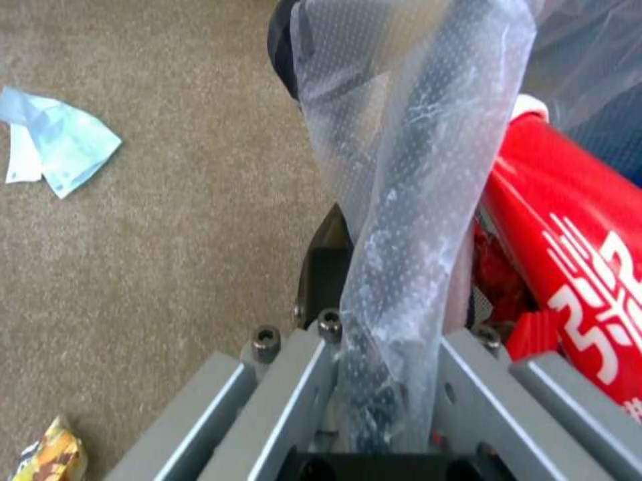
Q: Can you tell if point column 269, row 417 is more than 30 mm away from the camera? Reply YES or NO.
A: YES
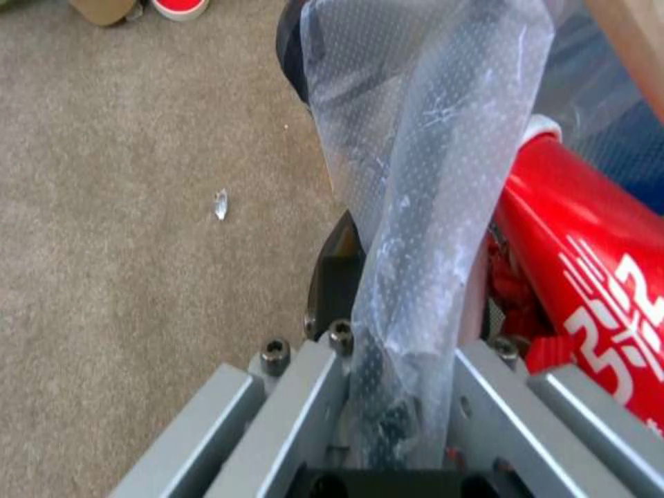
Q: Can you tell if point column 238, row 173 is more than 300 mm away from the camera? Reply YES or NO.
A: YES
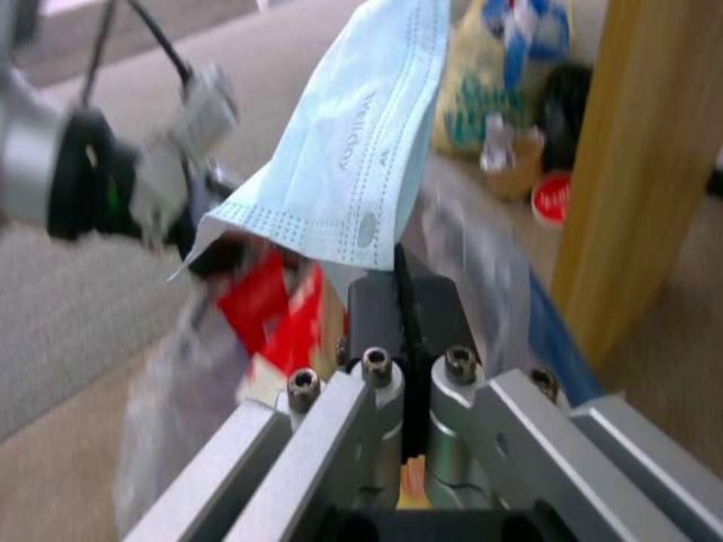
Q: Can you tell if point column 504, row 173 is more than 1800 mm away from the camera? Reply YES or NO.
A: NO
